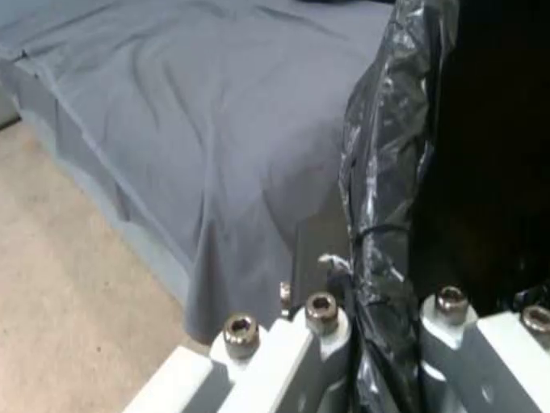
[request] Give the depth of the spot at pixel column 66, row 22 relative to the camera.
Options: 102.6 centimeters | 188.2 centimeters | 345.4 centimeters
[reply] 102.6 centimeters
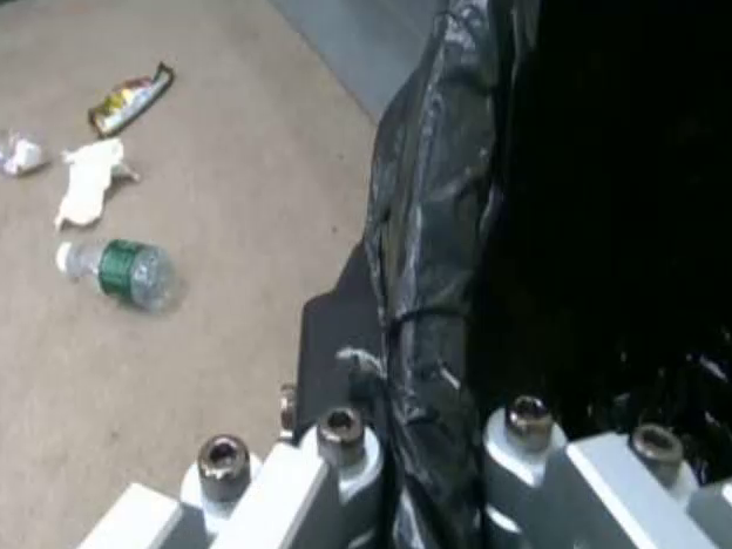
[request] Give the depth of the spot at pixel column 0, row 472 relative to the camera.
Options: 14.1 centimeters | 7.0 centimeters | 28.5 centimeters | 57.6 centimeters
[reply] 57.6 centimeters
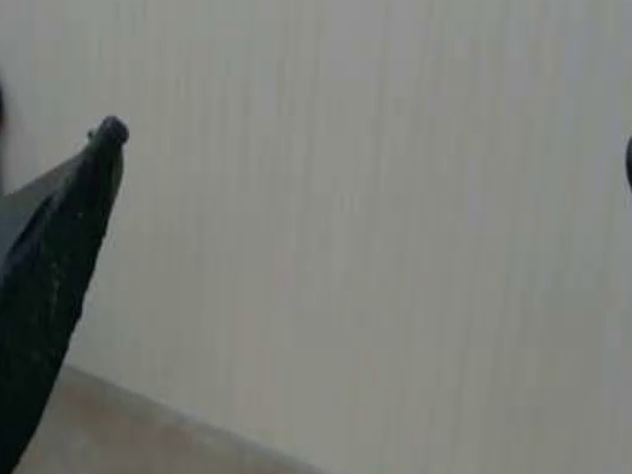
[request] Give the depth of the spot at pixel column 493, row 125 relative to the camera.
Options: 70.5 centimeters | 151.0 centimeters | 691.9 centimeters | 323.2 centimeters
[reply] 70.5 centimeters
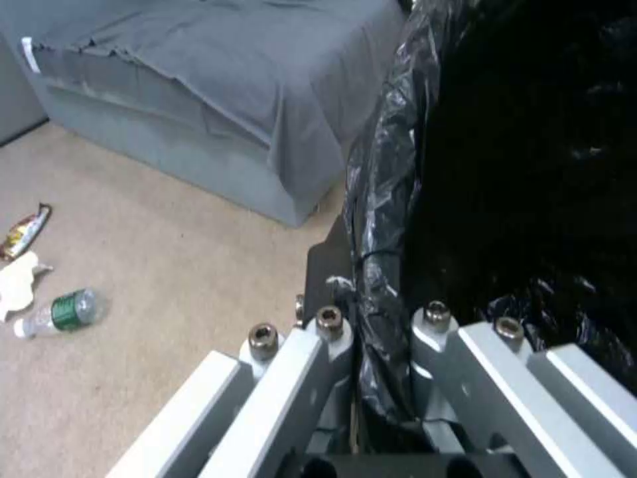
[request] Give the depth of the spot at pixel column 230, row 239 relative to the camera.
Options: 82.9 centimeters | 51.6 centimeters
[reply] 82.9 centimeters
